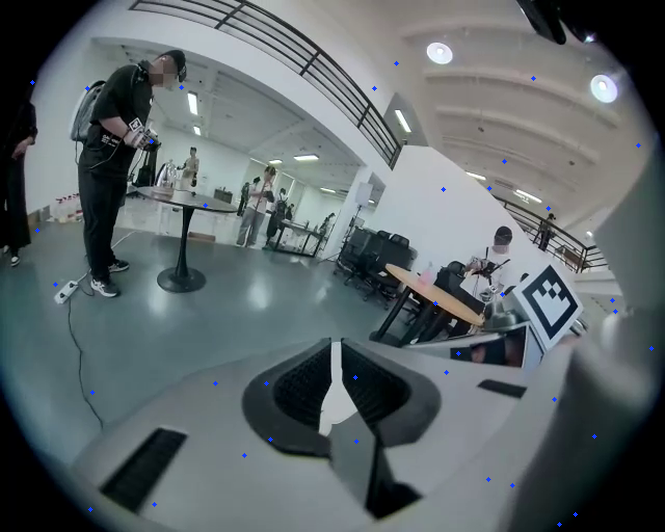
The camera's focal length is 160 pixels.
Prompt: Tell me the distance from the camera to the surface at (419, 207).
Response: 2.98m from the camera.

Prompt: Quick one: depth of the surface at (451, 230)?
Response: The surface at (451, 230) sits about 2.55m away.

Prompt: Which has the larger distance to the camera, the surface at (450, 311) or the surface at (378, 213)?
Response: The surface at (378, 213).

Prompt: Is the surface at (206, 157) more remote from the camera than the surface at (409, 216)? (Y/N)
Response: Y

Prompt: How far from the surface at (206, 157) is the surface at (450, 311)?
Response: I get 7.80m.

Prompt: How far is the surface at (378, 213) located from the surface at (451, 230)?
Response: Around 1.68m.

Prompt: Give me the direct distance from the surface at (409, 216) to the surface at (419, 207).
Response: I get 0.30m.

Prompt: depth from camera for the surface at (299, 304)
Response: About 1.53m from the camera.

